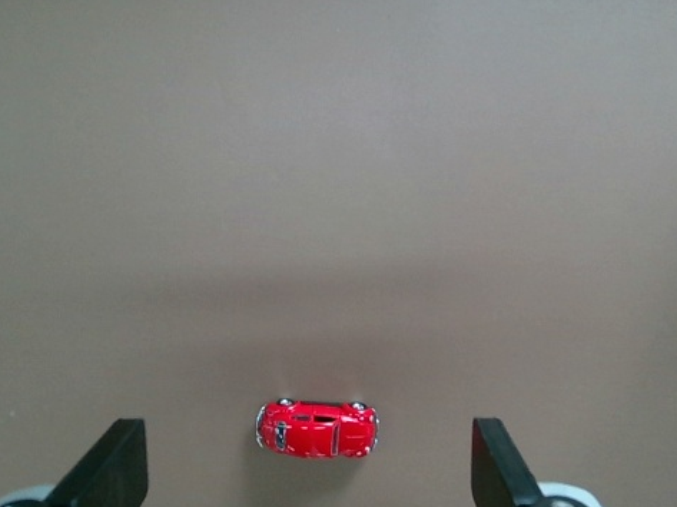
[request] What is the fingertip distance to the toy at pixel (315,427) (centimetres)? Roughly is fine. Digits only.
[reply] 36
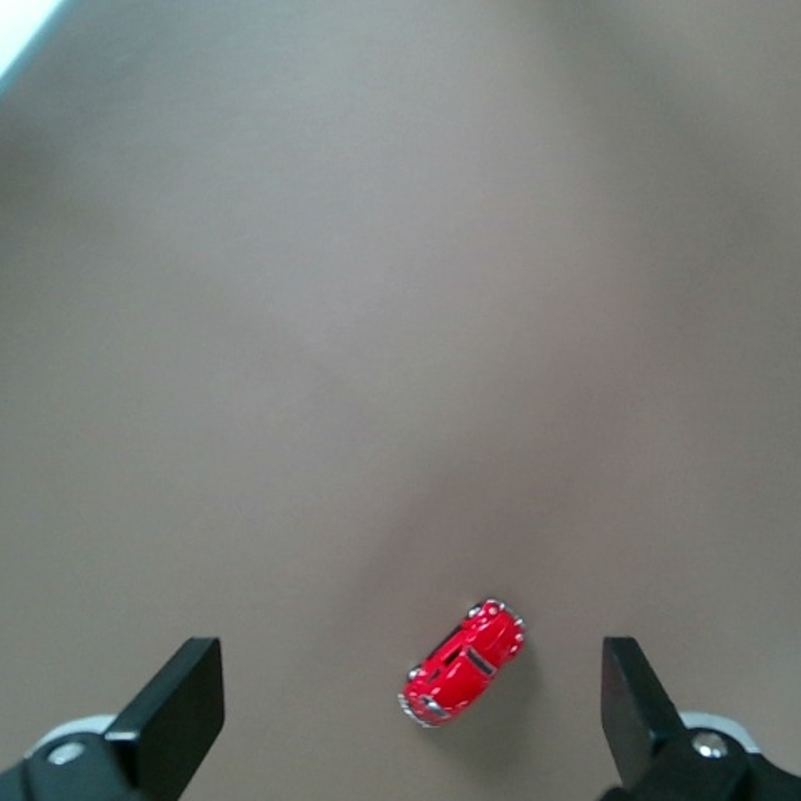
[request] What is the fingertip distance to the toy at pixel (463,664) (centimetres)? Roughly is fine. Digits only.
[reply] 36
